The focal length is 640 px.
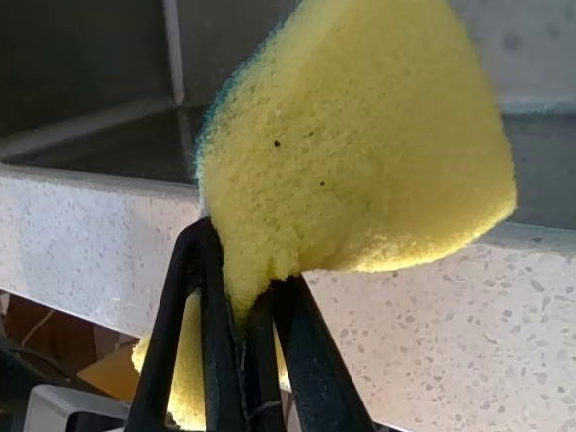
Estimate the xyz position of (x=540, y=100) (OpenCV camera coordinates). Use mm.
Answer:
(155, -71, 444)

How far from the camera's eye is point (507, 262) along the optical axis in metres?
0.26

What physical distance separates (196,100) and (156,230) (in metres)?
0.27

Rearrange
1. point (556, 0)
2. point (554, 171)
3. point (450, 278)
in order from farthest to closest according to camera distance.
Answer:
point (556, 0) > point (554, 171) > point (450, 278)

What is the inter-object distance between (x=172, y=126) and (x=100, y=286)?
18.3 cm

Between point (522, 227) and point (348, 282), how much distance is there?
0.244 feet

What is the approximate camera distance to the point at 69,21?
0.52 metres

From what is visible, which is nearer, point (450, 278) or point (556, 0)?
point (450, 278)

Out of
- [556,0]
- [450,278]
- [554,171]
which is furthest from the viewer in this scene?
[556,0]

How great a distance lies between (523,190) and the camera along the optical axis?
0.994ft

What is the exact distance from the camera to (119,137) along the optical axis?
51.0cm

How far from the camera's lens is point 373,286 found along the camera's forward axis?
0.29 meters

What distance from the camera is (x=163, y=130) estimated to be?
1.713 ft

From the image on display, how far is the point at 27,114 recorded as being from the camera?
1.595 ft

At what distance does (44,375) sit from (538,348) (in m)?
0.42

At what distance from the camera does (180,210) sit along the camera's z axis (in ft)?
1.12

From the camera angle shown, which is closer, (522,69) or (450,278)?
(450,278)

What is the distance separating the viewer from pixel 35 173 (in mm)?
417

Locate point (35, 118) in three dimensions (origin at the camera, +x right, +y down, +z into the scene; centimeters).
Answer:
(-20.3, -7.9, 49.2)

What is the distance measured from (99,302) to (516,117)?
291 millimetres

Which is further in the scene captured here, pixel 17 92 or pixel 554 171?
pixel 17 92

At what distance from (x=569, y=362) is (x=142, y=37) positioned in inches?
18.10

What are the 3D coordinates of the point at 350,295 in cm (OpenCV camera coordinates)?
(2.7, 3.7, 29.8)
